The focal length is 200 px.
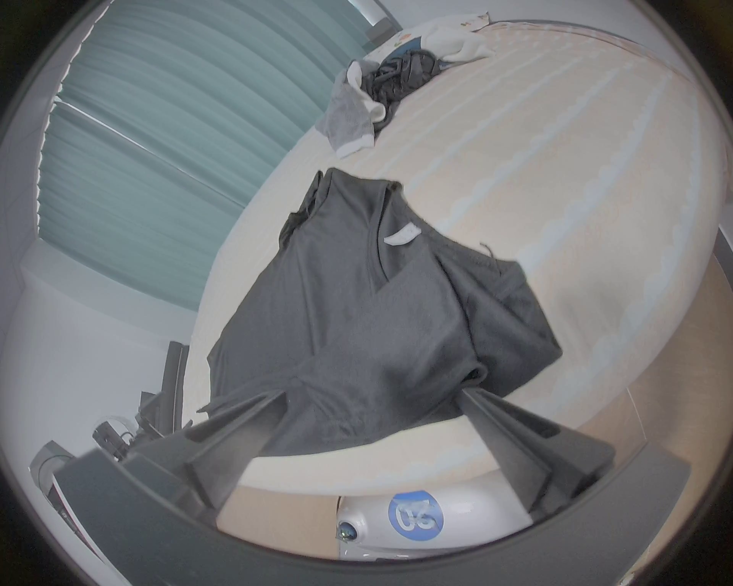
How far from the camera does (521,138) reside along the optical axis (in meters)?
0.135

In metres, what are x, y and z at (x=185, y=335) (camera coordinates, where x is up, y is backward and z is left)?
(-0.493, -1.802, 2.130)

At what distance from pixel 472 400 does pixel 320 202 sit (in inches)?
13.24

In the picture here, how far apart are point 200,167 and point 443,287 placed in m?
1.869

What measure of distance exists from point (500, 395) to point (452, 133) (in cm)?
28.5

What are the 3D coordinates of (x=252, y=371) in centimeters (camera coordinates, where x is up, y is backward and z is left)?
(-12.6, -28.1, 18.3)

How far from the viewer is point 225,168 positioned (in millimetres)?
1157

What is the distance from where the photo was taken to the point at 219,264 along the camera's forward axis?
1.012 metres

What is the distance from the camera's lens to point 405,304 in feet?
0.478

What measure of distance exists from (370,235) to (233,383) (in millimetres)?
363

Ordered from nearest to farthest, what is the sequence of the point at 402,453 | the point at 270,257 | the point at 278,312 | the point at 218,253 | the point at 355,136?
the point at 402,453 → the point at 278,312 → the point at 355,136 → the point at 270,257 → the point at 218,253

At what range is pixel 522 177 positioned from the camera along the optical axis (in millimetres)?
127

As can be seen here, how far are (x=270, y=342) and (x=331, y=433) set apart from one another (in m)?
0.170

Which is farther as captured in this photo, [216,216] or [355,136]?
[216,216]

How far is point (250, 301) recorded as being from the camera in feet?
1.252

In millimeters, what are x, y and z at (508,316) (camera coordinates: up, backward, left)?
(-14, -103, -85)

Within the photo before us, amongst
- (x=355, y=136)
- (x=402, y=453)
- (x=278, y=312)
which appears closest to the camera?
(x=402, y=453)

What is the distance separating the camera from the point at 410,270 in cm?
15.3

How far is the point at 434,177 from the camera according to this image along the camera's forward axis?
0.627 ft

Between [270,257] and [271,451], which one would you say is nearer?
[271,451]

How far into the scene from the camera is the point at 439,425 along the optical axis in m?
0.116

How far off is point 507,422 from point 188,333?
2.843m

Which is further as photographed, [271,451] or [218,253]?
[218,253]
